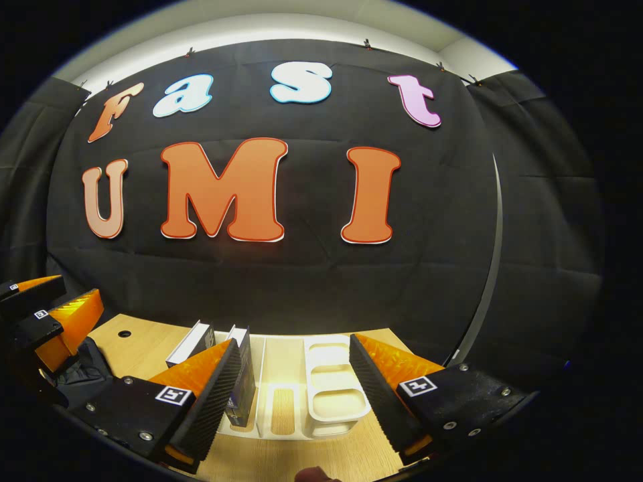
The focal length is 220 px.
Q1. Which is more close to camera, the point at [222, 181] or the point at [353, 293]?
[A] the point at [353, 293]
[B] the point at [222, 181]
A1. [B] the point at [222, 181]

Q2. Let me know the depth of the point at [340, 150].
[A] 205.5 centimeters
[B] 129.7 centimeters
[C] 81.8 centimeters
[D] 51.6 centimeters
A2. [D] 51.6 centimeters

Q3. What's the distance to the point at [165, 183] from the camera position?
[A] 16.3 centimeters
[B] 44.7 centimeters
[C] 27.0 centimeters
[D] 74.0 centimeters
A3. [B] 44.7 centimeters

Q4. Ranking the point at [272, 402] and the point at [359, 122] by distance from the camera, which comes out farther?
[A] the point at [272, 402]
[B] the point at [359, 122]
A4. [B] the point at [359, 122]

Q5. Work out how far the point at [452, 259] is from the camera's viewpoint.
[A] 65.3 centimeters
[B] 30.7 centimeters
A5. [A] 65.3 centimeters

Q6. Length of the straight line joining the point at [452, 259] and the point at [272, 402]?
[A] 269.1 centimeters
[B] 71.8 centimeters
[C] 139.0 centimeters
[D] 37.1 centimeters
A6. [B] 71.8 centimeters

